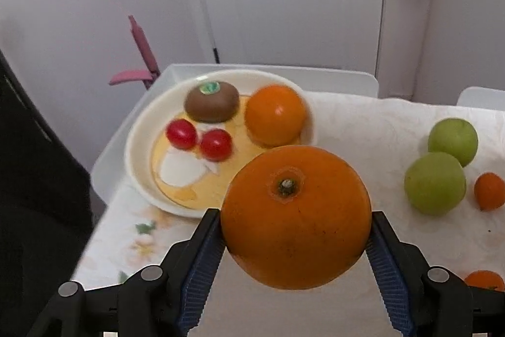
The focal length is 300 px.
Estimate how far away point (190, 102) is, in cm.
31.1
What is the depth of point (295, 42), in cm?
125.0
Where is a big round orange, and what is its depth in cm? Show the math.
Position in the image: (274, 114)
Opposite edges: (244, 115), (307, 115)
Apparent size = 307 - 244 = 63 px
True size ≈ 5.9 cm
Depth = focal length × true size / apparent size = 300 × 5.9 / 63 = 28.1 cm
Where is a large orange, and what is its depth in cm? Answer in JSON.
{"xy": [296, 209], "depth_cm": 8.9}
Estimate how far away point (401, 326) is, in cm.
6.5
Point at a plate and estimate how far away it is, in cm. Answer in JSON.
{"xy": [147, 128], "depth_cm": 30.1}
